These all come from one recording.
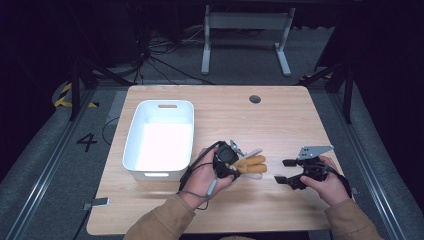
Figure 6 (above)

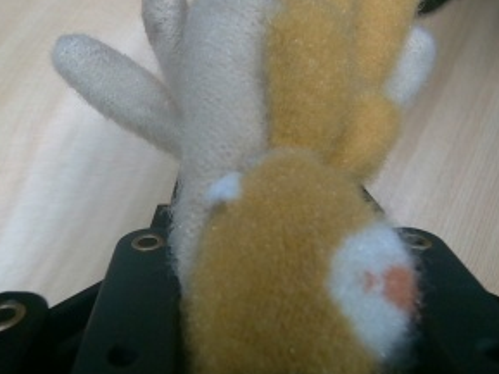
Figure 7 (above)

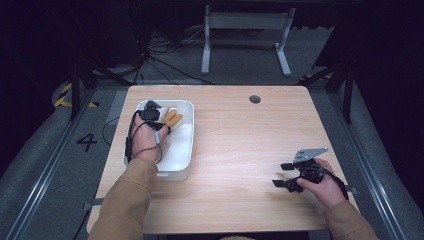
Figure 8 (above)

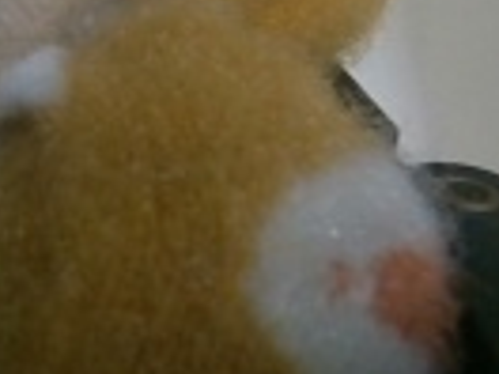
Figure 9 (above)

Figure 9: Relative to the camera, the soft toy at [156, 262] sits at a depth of 62 millimetres.
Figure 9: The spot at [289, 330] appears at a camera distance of 64 millimetres.
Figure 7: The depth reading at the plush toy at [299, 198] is 65 millimetres.
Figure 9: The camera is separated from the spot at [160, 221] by 63 millimetres.
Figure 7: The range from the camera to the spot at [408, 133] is 214 millimetres.
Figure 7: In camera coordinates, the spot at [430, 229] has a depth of 202 millimetres.
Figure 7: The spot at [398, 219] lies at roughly 200 millimetres from the camera.
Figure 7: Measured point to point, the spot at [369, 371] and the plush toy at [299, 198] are 29 millimetres apart.
